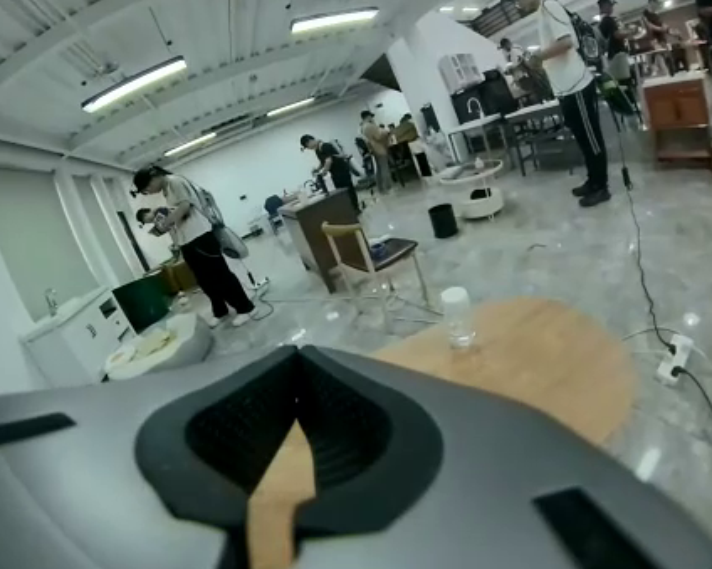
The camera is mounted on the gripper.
Query: depth of the spot at (281, 17)
(in metres) No need to be exact. Return JSON.
Result: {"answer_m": 1.8}
Query: Estimate the distance between the camera and the spot at (445, 346). (in metres) No need to be exact. Return JSON.
Result: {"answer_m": 0.7}
Query: How far from the camera would you say the spot at (513, 118) is? (in metres) No need to be exact. Return JSON.
Result: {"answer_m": 2.5}
Query: Using depth, how far is the spot at (146, 297) from the spot at (445, 346)? (in metres) No need to be exact. Return JSON.
Result: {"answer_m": 3.3}
Query: Along the viewing direction, how far away is the spot at (256, 331)? (in metres) No need to be exact. Return JSON.
Result: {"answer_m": 2.0}
